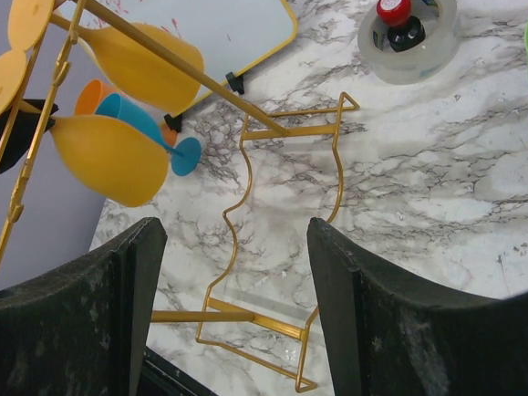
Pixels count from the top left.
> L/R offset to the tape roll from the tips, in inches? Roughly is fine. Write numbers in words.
Nine inches to the right
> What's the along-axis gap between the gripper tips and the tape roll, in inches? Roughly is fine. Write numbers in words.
Thirteen inches
